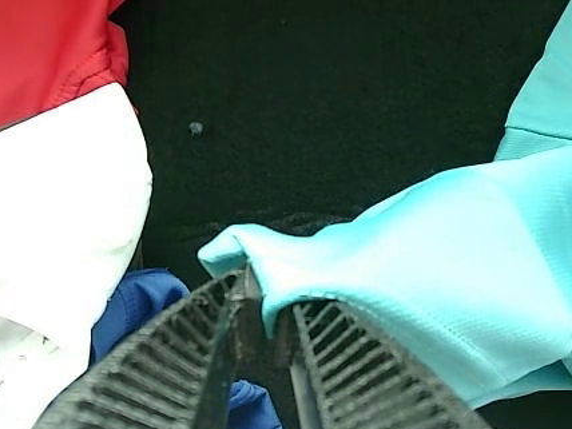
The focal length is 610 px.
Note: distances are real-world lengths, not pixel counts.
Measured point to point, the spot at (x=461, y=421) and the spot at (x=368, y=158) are 207mm apart.
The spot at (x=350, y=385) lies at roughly 92mm from the camera.
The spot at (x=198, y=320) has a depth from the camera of 108mm.
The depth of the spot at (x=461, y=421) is 83mm.
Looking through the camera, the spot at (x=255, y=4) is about 305mm away.
